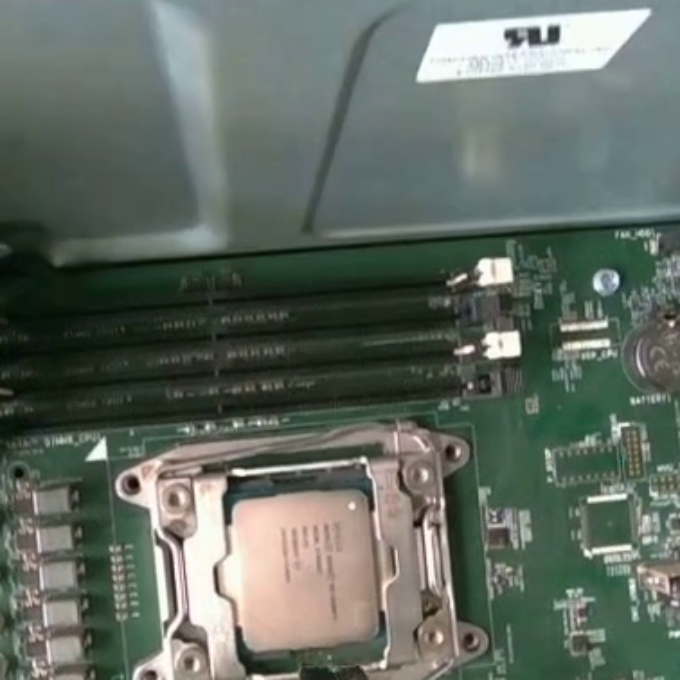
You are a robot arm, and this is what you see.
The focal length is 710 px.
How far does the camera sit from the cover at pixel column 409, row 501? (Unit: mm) 202 mm
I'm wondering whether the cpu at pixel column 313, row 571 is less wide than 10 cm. yes
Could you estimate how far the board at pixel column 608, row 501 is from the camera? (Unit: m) 0.213 m
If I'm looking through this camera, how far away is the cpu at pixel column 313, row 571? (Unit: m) 0.199 m
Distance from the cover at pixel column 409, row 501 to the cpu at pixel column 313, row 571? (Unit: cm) 3.3 cm
